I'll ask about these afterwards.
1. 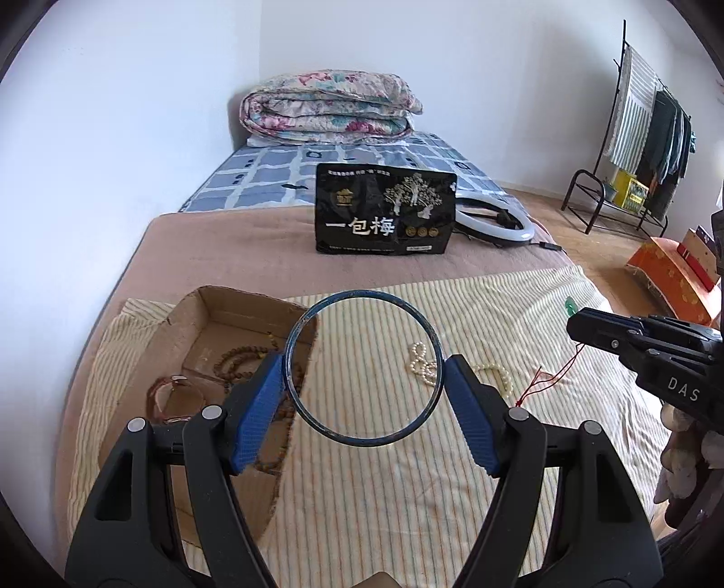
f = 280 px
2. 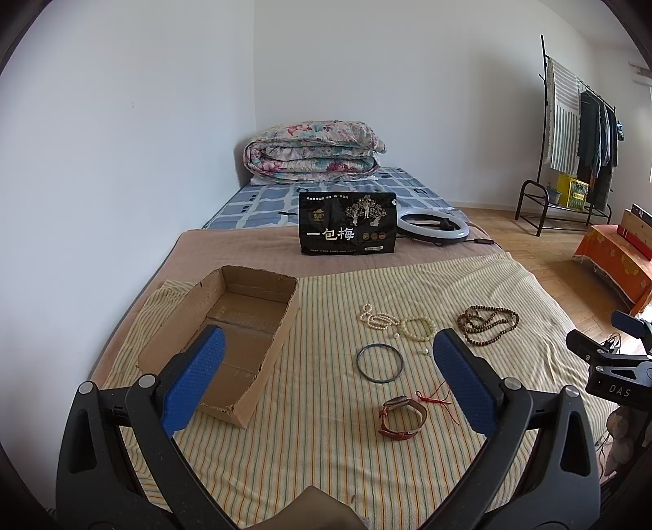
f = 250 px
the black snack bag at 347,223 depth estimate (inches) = 23.3
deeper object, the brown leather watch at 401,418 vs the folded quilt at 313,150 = folded quilt
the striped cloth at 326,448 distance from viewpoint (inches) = 9.1
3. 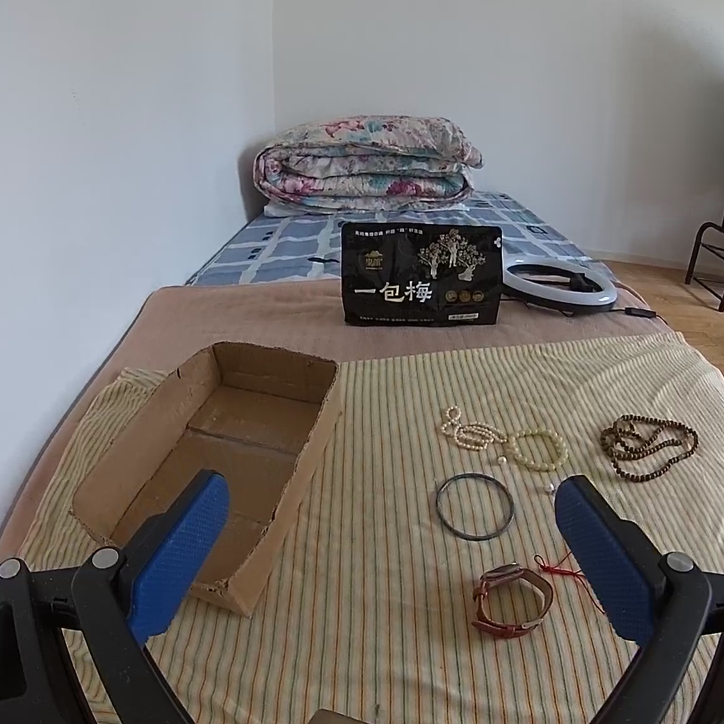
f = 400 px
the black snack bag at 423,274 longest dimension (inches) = 9.2
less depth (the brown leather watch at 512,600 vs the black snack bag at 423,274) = brown leather watch
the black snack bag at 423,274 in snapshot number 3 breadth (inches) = 5.8
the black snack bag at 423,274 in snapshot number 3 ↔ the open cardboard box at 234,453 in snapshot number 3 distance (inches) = 14.0
